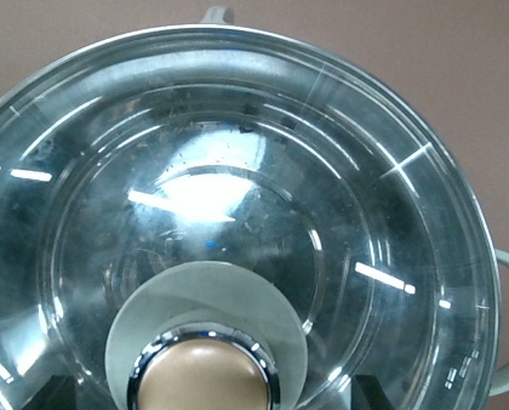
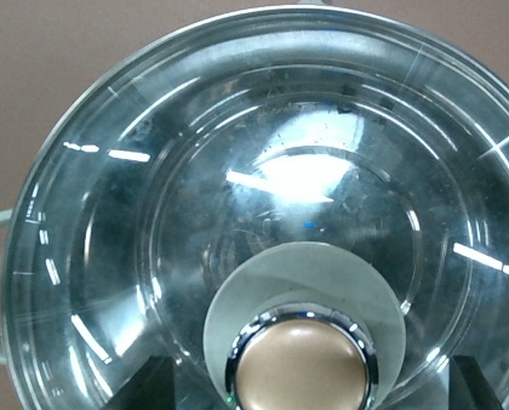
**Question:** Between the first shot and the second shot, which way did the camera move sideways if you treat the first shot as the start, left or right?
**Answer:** left

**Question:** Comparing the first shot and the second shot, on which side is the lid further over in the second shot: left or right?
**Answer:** right

